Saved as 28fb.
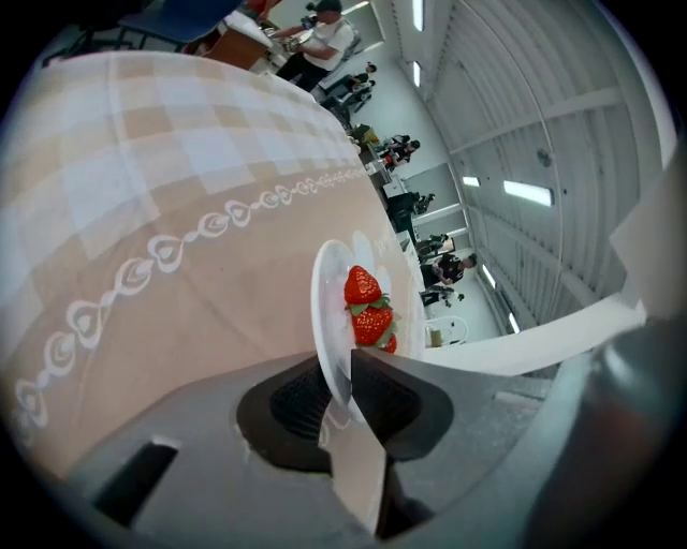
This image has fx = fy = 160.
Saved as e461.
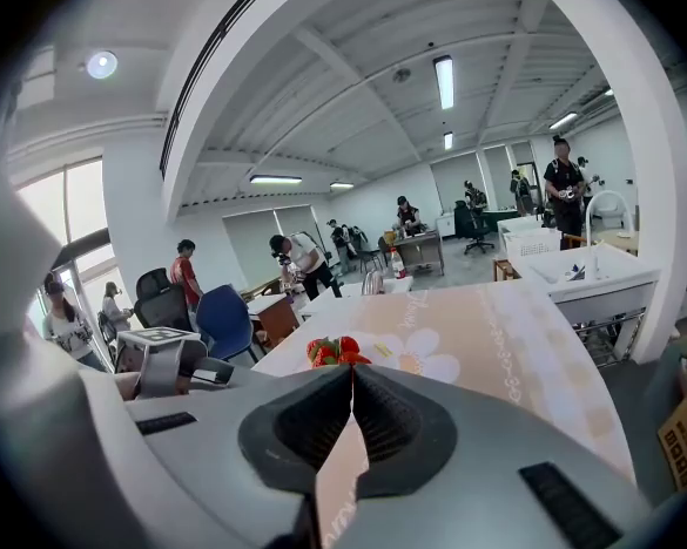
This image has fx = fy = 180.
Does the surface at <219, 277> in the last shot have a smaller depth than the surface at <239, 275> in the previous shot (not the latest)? No.
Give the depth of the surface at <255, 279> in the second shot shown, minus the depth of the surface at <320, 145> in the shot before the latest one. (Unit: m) 4.039 meters.
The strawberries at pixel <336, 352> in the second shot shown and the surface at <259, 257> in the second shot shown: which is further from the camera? The surface at <259, 257> in the second shot shown.
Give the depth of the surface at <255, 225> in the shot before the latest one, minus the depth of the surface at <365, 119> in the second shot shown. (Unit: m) -2.254 meters.
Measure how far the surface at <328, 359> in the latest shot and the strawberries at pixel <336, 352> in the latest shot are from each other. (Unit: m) About 0.012 meters.
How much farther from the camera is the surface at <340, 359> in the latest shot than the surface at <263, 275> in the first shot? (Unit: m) 0.076 meters.
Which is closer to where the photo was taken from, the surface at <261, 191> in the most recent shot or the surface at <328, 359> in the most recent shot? The surface at <328, 359> in the most recent shot.
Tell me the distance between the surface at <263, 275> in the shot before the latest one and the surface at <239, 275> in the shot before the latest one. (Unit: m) About 0.016 meters.
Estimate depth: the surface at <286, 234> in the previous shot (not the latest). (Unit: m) About 0.126 meters.
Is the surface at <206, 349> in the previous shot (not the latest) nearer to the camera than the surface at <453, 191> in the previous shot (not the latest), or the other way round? The surface at <206, 349> in the previous shot (not the latest).
